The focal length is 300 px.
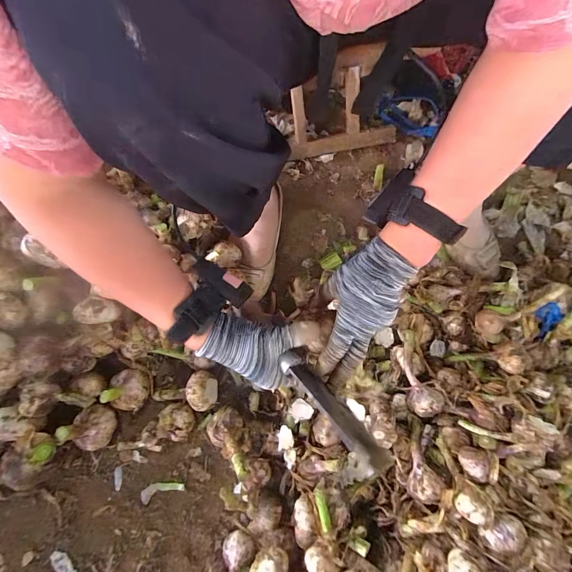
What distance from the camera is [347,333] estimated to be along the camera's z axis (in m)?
0.308

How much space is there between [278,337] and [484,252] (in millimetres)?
421

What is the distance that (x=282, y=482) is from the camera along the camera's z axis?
0.451m

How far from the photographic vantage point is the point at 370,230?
566 millimetres

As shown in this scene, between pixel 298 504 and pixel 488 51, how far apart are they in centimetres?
56.0

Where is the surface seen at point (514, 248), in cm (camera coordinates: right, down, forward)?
(42.8, -7.1, 55.7)

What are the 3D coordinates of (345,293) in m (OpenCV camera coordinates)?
(0.062, 0.008, 0.311)

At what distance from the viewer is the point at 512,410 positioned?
0.416m

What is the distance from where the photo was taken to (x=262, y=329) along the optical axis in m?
0.307

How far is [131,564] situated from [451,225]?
2.119 feet

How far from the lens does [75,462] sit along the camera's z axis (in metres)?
0.470

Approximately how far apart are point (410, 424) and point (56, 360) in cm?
51.4

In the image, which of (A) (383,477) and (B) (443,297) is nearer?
(A) (383,477)

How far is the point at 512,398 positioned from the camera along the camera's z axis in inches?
16.25

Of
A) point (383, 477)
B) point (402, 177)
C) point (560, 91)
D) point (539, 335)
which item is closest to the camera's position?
point (560, 91)

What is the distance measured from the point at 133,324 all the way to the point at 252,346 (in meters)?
0.268

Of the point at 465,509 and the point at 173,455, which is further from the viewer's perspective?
the point at 173,455

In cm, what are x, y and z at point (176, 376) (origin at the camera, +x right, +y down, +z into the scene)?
(-19.0, 15.7, 51.4)

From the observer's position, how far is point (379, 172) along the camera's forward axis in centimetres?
59.7

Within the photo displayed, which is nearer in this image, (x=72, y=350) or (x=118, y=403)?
(x=72, y=350)

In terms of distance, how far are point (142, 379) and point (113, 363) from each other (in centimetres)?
14.1

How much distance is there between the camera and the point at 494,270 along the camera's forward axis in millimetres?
516

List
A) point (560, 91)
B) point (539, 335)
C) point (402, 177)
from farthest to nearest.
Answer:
1. point (539, 335)
2. point (402, 177)
3. point (560, 91)
